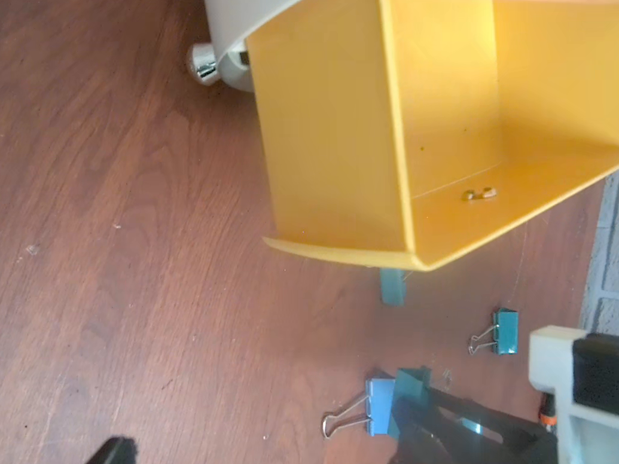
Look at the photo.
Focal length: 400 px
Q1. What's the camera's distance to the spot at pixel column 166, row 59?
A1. 23.8 cm, roughly.

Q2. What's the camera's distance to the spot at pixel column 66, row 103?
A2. 20.5 cm, roughly.

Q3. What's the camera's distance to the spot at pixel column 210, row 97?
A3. 26.0 cm, roughly.

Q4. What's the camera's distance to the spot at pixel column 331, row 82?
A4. 13.2 cm, roughly.

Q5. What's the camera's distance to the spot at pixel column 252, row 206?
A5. 28.9 cm, roughly.

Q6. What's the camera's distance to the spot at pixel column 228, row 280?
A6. 28.2 cm, roughly.

